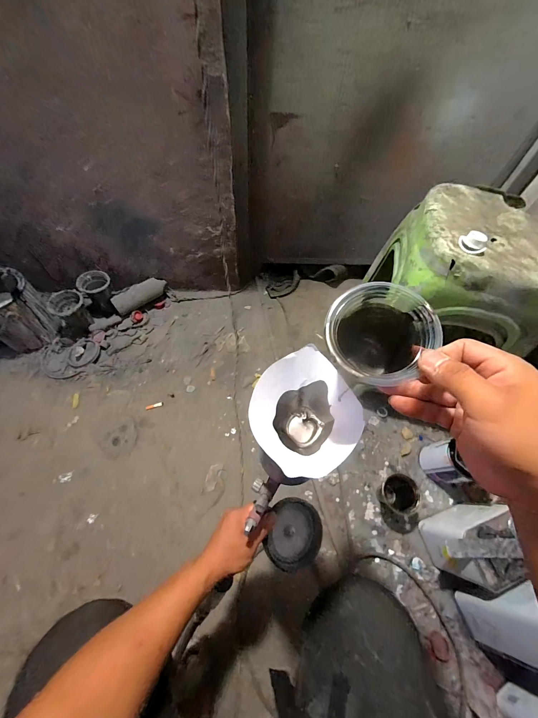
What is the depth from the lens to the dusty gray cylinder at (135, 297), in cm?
94.6
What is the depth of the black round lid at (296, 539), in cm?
44.2
